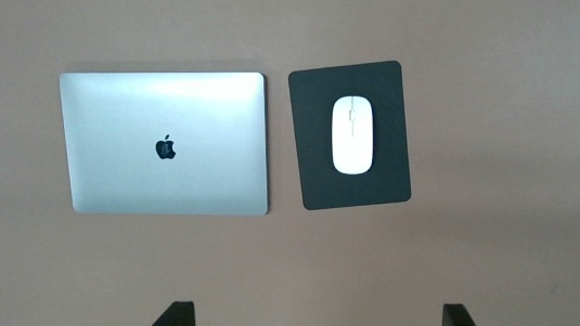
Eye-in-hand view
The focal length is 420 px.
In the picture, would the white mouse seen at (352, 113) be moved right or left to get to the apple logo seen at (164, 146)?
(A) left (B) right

(A) left

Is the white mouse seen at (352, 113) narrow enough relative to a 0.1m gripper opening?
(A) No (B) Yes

(B) Yes

